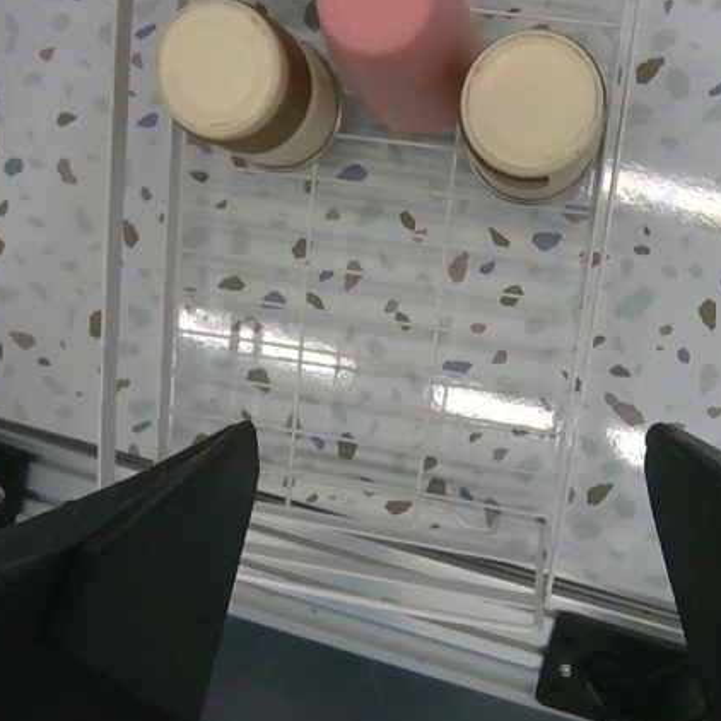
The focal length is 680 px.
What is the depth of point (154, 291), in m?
0.475
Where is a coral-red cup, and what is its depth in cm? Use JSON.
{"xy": [402, 38], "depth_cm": 28.4}
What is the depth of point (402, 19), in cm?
28.2
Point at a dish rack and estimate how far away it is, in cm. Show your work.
Position in the image: (392, 316)
Endpoints: (167, 231), (596, 290)
Span in the image = sqrt((596 - 167)**2 + (290 - 231)**2) = 433 px
Real span ~ 29.6 cm
Depth = focal length * real span / span in the image = 680 * 29.6 / 433 = 46.5 cm
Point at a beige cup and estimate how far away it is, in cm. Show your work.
Position in the image: (535, 89)
Endpoints: (462, 117), (603, 117)
Span in the image = 603 - 462 = 141 px
Real span ~ 6.4 cm
Depth = focal length * real span / span in the image = 680 * 6.4 / 141 = 30.9 cm
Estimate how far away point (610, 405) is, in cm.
44.7
